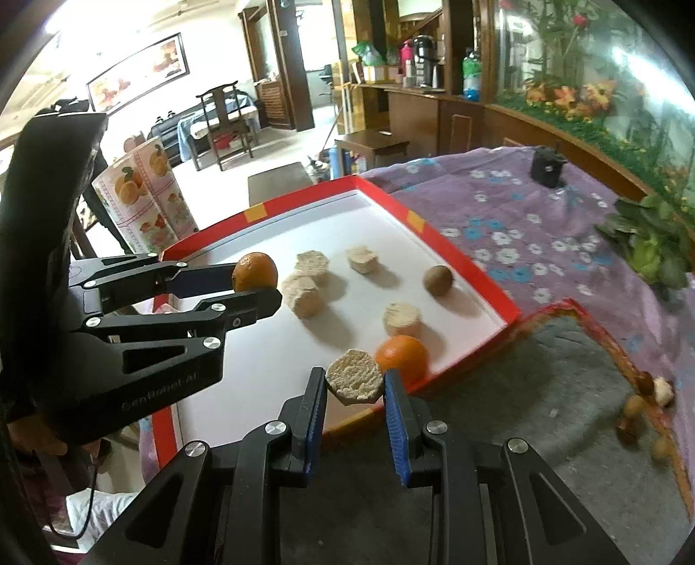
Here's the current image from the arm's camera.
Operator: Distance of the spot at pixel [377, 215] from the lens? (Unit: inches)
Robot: 11.6
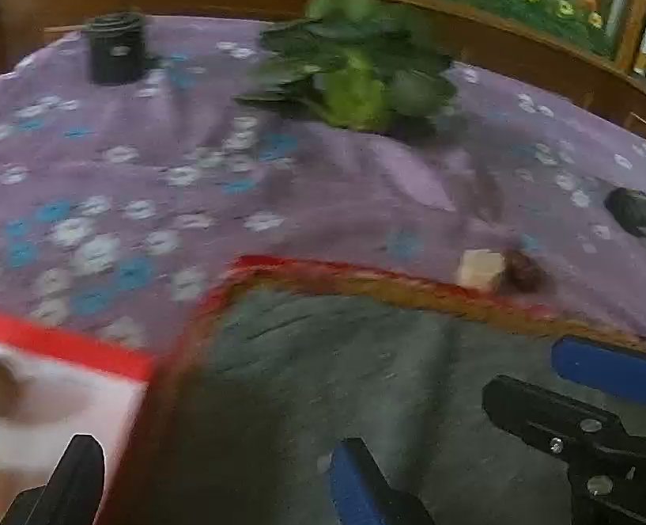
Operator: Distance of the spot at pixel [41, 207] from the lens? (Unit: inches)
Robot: 10.5
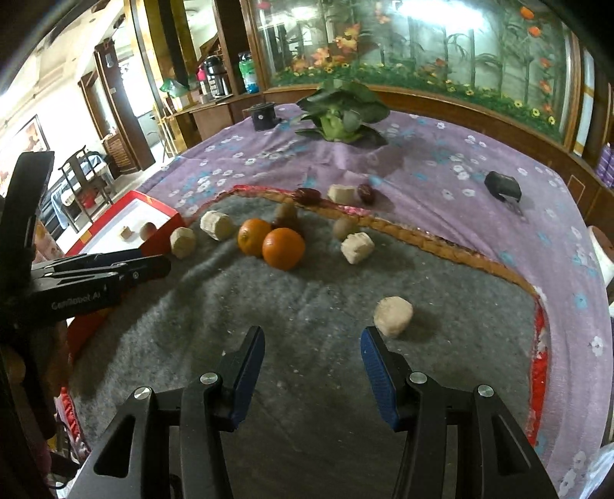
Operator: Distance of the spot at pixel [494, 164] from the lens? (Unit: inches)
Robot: 11.7
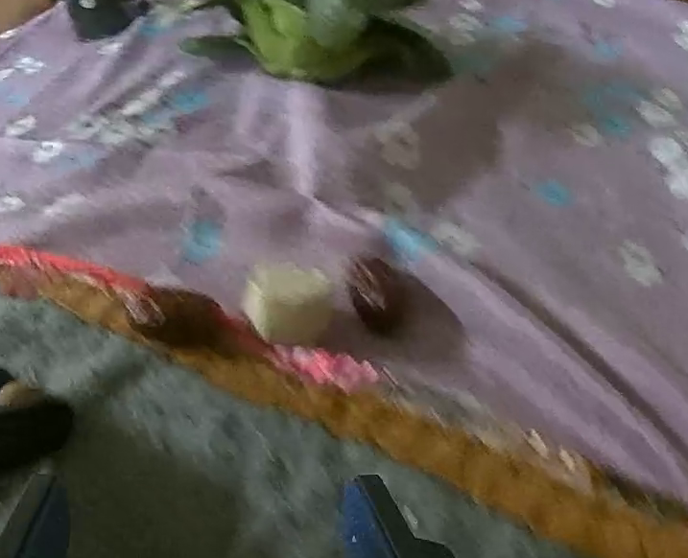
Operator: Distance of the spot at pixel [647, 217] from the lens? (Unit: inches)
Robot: 9.2
